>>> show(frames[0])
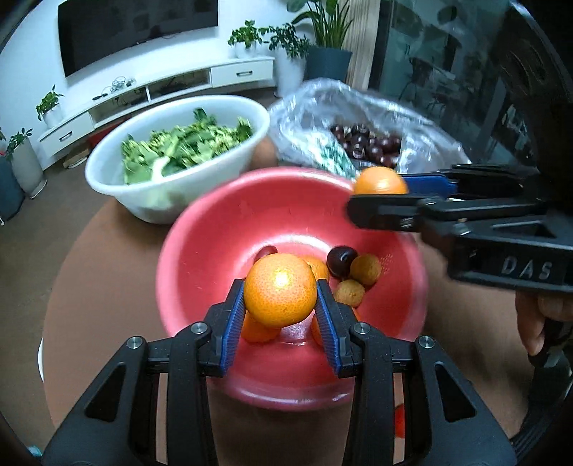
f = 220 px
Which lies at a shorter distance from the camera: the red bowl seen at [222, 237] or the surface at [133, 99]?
red bowl seen at [222, 237]
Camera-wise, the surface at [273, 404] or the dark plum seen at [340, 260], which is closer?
surface at [273, 404]
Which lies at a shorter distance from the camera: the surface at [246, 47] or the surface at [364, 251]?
surface at [364, 251]
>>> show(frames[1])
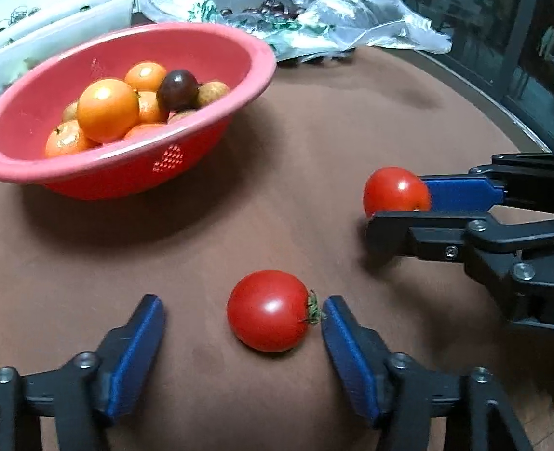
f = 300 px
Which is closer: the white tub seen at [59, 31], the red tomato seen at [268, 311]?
red tomato
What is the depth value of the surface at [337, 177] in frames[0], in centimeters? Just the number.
22.4
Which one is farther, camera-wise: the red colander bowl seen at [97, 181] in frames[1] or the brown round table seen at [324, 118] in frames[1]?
brown round table
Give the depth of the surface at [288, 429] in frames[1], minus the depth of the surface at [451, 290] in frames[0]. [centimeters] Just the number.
-10.9
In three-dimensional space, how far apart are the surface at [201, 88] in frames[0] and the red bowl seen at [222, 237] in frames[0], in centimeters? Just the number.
191.4
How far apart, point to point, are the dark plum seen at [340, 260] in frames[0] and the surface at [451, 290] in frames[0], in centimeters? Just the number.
17.5
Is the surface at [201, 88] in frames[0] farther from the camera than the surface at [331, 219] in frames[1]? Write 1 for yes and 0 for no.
1
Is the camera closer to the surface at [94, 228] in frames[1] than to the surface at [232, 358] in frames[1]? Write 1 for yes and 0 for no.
0
